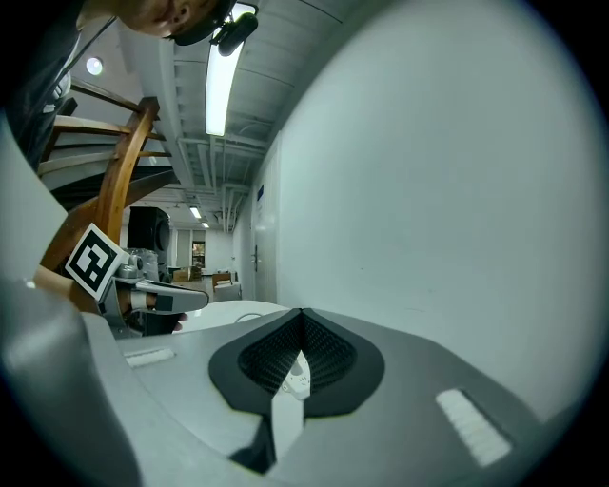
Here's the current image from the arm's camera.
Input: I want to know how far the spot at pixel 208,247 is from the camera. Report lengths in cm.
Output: Around 340.3 centimeters.
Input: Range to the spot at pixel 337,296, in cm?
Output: Around 49.9 centimeters.
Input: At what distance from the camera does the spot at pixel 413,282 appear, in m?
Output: Around 0.278 meters.
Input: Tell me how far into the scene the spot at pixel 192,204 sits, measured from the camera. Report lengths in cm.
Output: Around 274.3 centimeters.
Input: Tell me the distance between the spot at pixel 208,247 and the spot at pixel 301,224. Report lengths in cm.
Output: Around 364.2 centimeters.
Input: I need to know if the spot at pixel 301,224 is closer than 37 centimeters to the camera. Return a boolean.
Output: False
